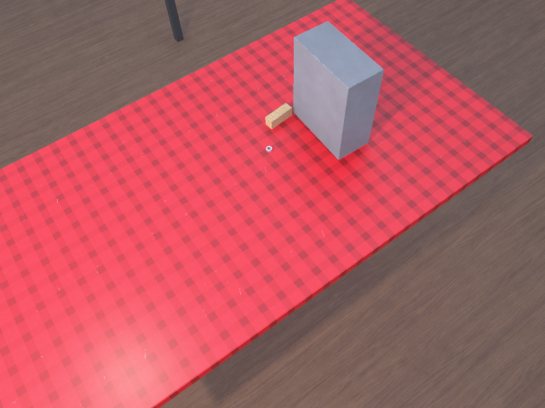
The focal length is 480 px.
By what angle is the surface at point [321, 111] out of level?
roughly 90 degrees

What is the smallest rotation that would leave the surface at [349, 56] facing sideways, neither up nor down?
roughly 90 degrees

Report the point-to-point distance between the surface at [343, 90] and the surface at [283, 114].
roughly 9.9 inches

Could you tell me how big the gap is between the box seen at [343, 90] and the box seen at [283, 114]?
roughly 0.3 inches

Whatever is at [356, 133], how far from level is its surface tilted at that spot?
roughly 90 degrees

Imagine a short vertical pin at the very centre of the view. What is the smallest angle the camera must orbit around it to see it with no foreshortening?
roughly 58 degrees

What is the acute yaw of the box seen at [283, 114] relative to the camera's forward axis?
roughly 51 degrees

